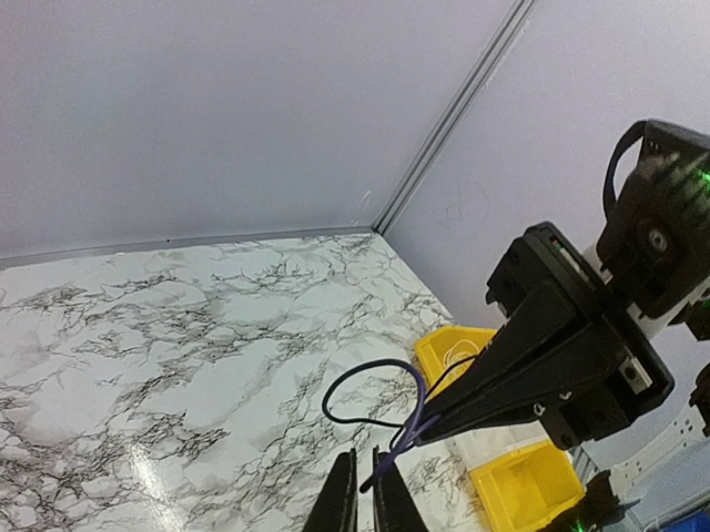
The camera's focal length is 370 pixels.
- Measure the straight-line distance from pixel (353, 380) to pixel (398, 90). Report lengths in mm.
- Around 530 mm
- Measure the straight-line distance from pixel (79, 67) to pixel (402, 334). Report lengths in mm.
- Around 654 mm
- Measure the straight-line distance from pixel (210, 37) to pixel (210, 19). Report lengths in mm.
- Around 25 mm
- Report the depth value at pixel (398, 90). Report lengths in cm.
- Around 65.8 cm
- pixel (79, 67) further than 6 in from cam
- Yes
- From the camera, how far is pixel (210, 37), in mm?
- Around 386 mm
